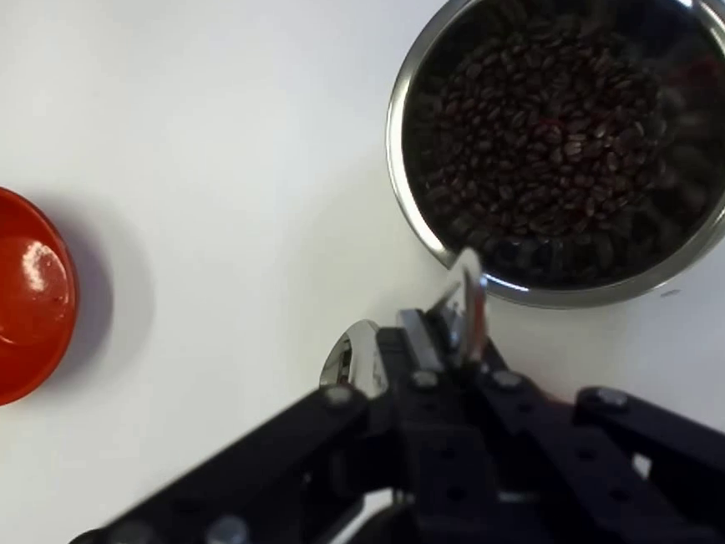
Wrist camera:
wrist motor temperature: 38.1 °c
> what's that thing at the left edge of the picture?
a shiny red bowl
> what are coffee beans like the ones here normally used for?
making coffee
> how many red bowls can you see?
there's one red bowl.
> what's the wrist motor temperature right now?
the wrist motor is at 38.1 °c.
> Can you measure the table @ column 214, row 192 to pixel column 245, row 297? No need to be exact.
Just about 8 cm.
